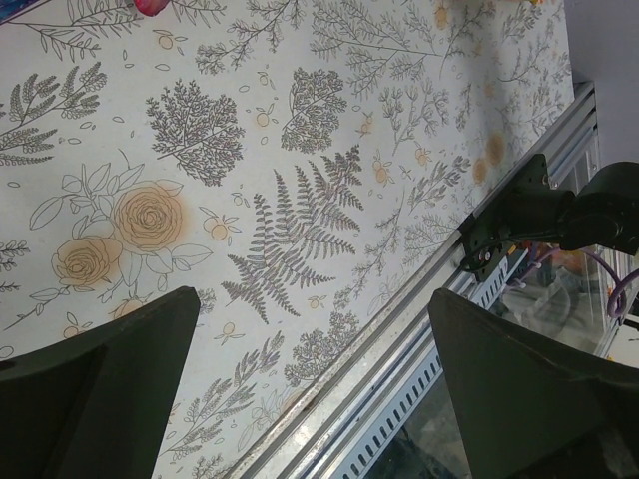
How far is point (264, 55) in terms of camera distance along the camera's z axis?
0.841 ft

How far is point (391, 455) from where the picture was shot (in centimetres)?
39.7

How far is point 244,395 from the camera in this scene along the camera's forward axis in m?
0.279

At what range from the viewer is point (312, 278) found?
305 mm

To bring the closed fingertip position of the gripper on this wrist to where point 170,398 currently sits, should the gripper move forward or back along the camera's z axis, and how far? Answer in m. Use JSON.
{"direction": "back", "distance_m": 0.027}

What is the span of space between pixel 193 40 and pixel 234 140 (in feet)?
0.201

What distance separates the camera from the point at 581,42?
588mm

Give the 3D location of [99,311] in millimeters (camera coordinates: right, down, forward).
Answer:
(-124, 37, 214)

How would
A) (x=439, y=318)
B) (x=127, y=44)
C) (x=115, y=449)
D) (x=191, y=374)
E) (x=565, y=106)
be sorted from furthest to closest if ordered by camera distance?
(x=565, y=106) > (x=191, y=374) > (x=127, y=44) > (x=439, y=318) > (x=115, y=449)

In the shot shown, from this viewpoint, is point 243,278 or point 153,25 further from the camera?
point 243,278

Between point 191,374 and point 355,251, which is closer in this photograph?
point 191,374

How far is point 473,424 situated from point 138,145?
21.0cm

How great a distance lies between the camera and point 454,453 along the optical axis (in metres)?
0.477

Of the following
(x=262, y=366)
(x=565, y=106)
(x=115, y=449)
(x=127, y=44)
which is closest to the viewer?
(x=115, y=449)

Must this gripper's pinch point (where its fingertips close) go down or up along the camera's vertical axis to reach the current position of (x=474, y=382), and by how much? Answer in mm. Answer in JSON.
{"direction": "down", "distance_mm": 20}

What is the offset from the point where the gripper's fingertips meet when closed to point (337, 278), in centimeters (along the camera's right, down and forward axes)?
(1.7, 0.9, 17.2)

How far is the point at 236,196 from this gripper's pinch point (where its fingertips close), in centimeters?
13.0

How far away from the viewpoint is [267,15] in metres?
0.254

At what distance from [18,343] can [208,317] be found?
10.0cm

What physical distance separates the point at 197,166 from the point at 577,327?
0.751 metres

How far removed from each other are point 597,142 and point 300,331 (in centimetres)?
64.7

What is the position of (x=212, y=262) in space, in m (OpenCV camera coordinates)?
(-0.071, 0.012, 0.252)

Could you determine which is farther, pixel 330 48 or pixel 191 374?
pixel 330 48

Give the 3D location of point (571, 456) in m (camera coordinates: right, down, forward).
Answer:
(0.045, 0.038, 0.068)

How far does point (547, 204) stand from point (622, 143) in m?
0.356

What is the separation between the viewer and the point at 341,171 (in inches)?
12.22

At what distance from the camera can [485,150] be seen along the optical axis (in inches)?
17.27
